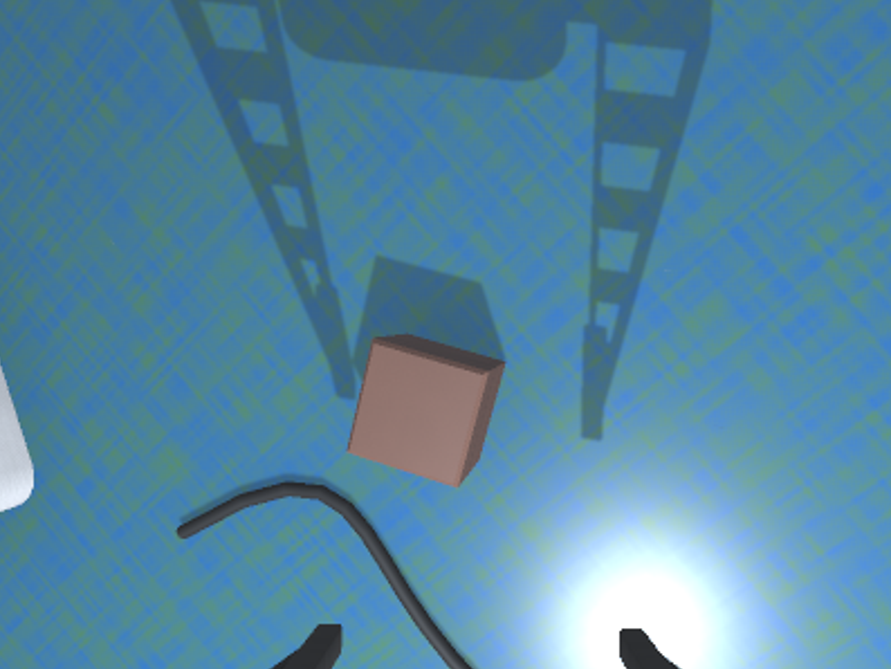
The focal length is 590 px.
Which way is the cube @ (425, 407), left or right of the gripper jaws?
left

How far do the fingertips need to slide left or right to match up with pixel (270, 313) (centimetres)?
About 8.4 centimetres to the left, I think.

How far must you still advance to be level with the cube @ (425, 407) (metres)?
0.027 metres forward.

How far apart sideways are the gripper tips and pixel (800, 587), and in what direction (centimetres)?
11.2 centimetres to the right.

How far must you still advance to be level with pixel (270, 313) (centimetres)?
Around 7.3 centimetres to go.

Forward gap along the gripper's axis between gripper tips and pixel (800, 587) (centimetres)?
That'd be 5.4 centimetres.

